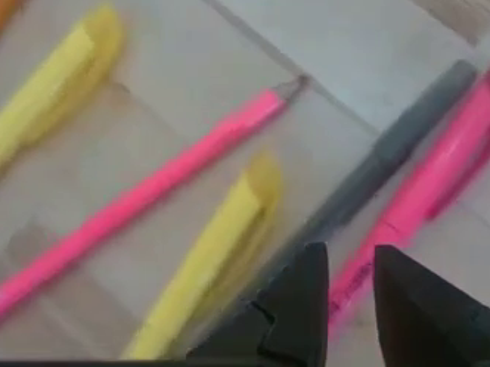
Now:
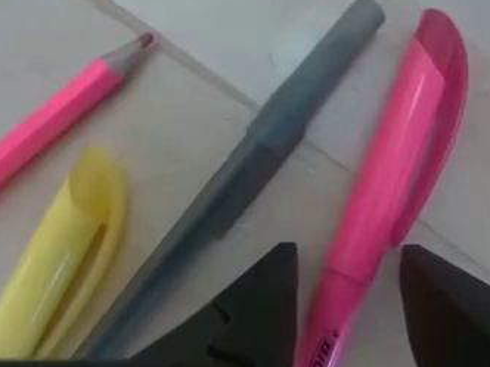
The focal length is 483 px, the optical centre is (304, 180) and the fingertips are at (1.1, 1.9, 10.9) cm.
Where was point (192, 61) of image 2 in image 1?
[332, 97]
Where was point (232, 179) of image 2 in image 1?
[358, 183]
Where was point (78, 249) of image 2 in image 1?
[244, 225]
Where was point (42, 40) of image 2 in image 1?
[228, 74]
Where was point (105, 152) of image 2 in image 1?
[273, 156]
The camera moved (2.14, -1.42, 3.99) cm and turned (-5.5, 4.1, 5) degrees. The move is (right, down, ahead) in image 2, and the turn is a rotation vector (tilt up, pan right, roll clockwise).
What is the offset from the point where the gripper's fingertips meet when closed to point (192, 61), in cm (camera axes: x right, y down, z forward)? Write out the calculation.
In image 1: (332, 97)
Lens distortion: small
With the camera's turn undone = (332, 97) rotated by (5.5, -4.1, -5) degrees = (288, 48)
Disparity in x = 288 - 192 = 96 px
Pixels from centre = 288 - 304 = -16 px
Depth = (focal length * move right - pixels from centre * move ahead) / disparity = (483 * 2.14 - (-16) * 3.99) / 96 = (1033.62 - (-63.84)) / 96 = 1097.46 / 96 = 11.4 cm
Right of the camera = (x - centre x) * depth / focal length = (192 - 304) * 11.4 / 483 = -2.6 cm
Down from the camera = (y - centre y) * depth / focal length = (61 - 180) * 11.4 / 483 = -2.8 cm
From the fingertips = (right, down, depth) - fingertips = (-2.6, -2.8, 11.4) - (1.1, 1.9, 10.9) = (-3.7, -4.7, 0.5) cm
Between the fingers? no
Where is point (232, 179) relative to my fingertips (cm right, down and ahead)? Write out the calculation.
In image 1: (358, 183)
Lens distortion: small
With the camera's turn undone = (358, 183) rotated by (5.5, -4.1, -5) degrees = (321, 133)
Disparity in x = 321 - 232 = 89 px
Pixels from centre = 321 - 304 = 17 px
Depth = (focal length * move right - pixels from centre * move ahead) / disparity = (483 * 2.14 - 17 * 3.99) / 89 = (1033.62 - 67.83) / 89 = 965.79 / 89 = 10.9 cm
Right of the camera = (x - centre x) * depth / focal length = (232 - 304) * 10.9 / 483 = -1.6 cm
Down from the camera = (y - centre y) * depth / focal length = (179 - 180) * 10.9 / 483 = 0.0 cm
From the fingertips = (right, down, depth) - fingertips = (-1.6, 0.0, 10.9) - (1.1, 1.9, 10.9) = (-2.7, -1.9, 0.0) cm
Between the fingers? maybe
